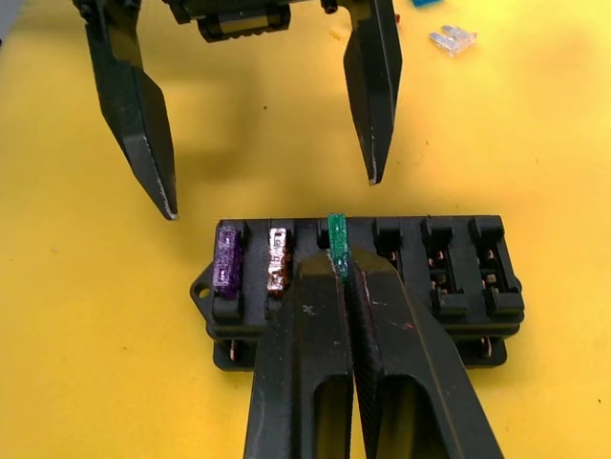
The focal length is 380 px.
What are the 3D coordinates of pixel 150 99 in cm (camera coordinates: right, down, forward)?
(-5.5, -4.7, 13.3)

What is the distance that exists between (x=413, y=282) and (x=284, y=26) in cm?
11.6

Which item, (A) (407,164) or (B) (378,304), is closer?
(B) (378,304)

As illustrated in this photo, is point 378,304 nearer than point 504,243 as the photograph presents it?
Yes

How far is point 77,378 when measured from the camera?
0.413 ft

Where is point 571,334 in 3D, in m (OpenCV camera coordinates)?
(0.094, 0.036, 0.129)

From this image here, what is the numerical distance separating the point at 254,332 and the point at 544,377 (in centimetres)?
9.8

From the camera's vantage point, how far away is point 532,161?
0.535ft

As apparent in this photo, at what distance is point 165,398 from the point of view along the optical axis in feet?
0.404

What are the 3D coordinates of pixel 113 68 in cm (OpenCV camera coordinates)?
(-6.5, -5.6, 12.7)

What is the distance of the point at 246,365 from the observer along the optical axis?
0.116 m

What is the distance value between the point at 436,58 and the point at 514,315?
0.145 metres

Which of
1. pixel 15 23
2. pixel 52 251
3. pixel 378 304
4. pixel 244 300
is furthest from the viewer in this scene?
pixel 15 23

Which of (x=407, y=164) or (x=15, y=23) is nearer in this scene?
(x=407, y=164)

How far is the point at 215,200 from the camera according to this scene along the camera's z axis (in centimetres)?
15.6

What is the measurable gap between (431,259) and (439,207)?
0.043 metres

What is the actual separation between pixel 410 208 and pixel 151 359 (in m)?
0.113

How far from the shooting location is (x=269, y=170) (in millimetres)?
164

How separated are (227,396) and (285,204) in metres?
0.075

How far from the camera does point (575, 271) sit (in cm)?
13.9

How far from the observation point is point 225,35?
154 millimetres

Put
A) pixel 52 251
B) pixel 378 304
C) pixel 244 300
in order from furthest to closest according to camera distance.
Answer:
1. pixel 52 251
2. pixel 244 300
3. pixel 378 304

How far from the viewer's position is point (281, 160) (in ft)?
0.547
